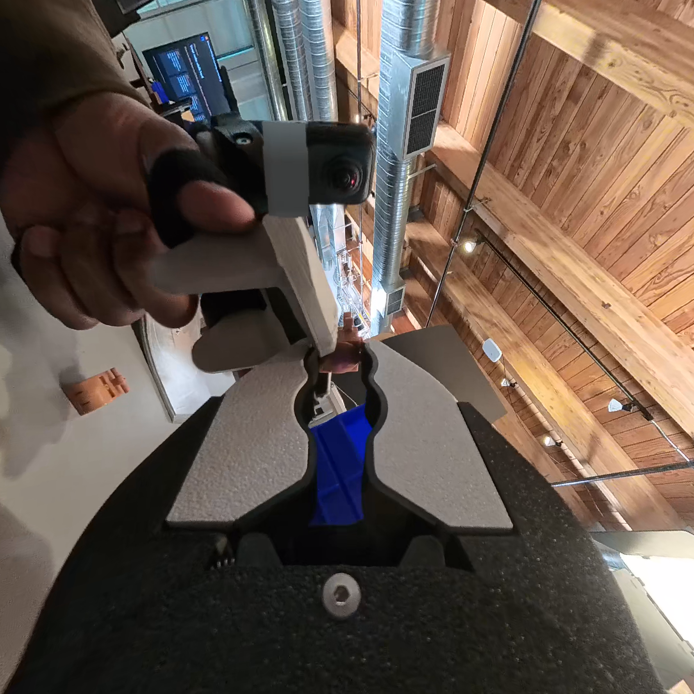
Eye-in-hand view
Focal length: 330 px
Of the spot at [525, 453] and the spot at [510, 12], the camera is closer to the spot at [510, 12].
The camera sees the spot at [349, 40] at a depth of 4.396 m.
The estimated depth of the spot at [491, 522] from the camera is 0.063 m.
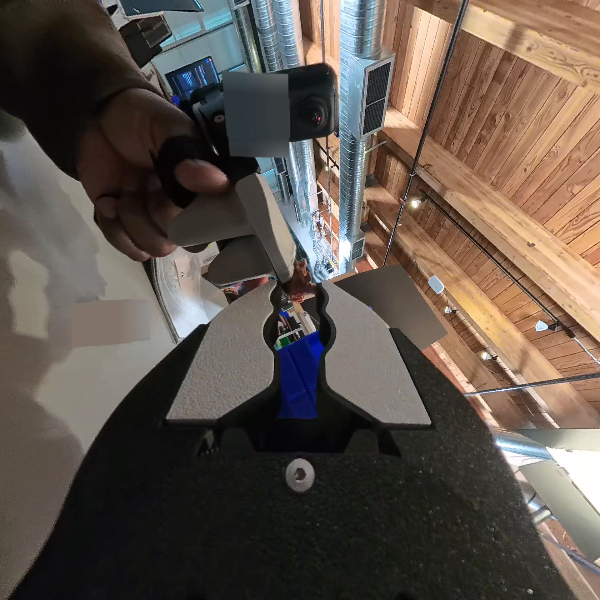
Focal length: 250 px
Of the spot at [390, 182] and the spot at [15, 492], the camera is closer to the spot at [15, 492].
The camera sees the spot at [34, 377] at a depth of 0.121 m.
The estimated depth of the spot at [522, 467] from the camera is 0.587 m.
